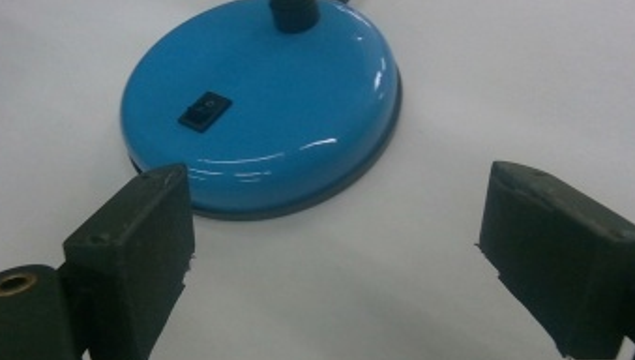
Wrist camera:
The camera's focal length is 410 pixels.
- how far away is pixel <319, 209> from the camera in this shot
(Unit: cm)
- That's 17.5 cm.
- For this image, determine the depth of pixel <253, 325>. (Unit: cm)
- Depth: 14.9 cm.
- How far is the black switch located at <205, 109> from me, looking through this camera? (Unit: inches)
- The black switch located at <205, 109> sits about 7.2 in away.
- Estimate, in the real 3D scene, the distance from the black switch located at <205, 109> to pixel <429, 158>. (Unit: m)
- approx 0.103 m
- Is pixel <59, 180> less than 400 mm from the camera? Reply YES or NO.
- YES.
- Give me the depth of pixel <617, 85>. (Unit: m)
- 0.195 m from the camera.
